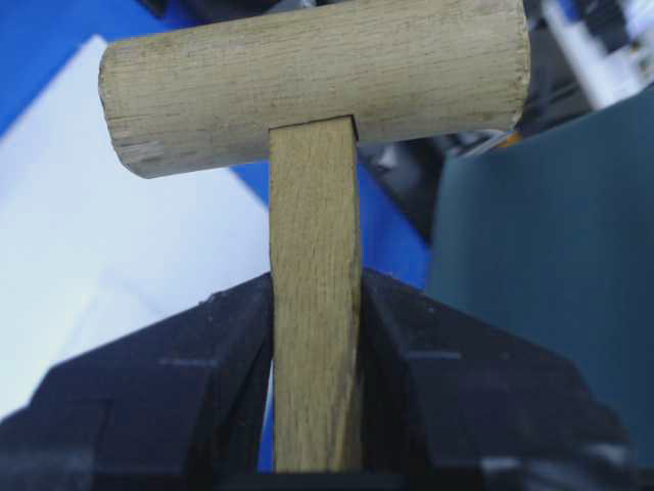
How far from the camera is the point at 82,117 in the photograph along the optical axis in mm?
376

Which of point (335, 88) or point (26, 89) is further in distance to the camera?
point (26, 89)

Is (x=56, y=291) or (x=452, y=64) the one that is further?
(x=56, y=291)

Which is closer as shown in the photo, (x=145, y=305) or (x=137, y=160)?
(x=137, y=160)

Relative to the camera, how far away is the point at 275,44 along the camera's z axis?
0.502 feet

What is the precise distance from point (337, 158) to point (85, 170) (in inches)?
10.17

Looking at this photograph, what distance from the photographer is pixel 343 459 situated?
0.12m

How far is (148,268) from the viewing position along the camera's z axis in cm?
38.0

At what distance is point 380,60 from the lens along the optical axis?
0.487ft

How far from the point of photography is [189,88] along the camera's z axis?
0.506 feet

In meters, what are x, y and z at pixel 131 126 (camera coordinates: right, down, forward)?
(-0.045, -0.030, 0.156)

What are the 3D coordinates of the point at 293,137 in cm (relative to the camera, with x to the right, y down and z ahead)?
(-0.7, -2.7, 15.2)

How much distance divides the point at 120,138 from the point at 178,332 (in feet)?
0.27

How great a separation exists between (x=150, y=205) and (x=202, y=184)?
5.2 centimetres

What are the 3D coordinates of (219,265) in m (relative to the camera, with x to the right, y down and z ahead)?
(-0.067, 0.007, 0.426)

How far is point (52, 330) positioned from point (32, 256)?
38 millimetres

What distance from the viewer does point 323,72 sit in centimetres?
15.0

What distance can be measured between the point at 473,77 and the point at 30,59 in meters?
0.29

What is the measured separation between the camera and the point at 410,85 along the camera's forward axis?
0.15 metres

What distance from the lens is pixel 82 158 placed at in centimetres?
36.7
